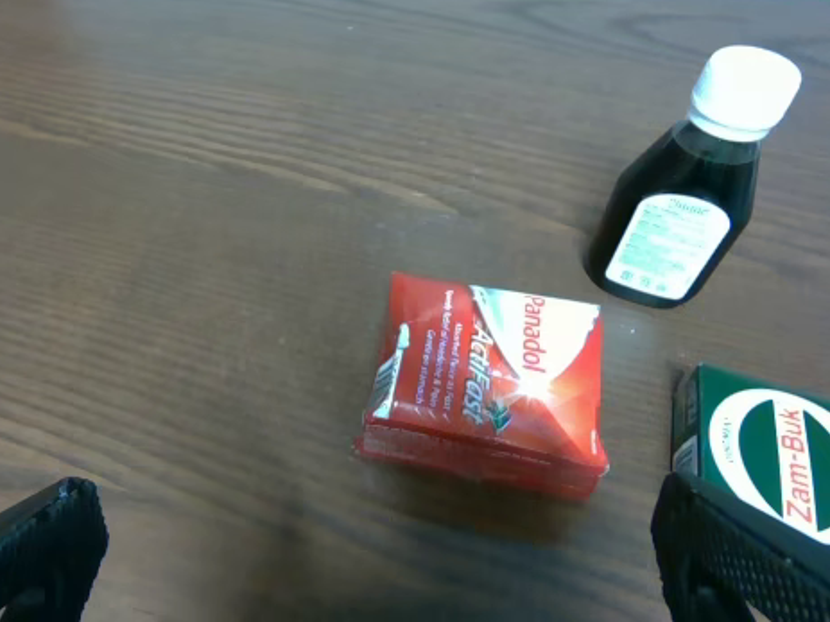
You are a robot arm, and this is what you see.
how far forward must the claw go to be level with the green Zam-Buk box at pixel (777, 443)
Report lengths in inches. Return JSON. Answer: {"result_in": 3.5}
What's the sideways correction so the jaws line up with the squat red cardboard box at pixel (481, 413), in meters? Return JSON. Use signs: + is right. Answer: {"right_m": 0.040}
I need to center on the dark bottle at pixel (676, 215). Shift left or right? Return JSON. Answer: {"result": "right"}
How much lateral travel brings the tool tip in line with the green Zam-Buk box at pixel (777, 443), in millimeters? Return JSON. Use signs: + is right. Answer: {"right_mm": 144}
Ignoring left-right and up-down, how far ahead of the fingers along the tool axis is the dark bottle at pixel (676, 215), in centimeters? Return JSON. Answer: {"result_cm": 15.2}
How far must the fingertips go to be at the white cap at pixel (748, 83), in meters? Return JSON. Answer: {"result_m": 0.198}
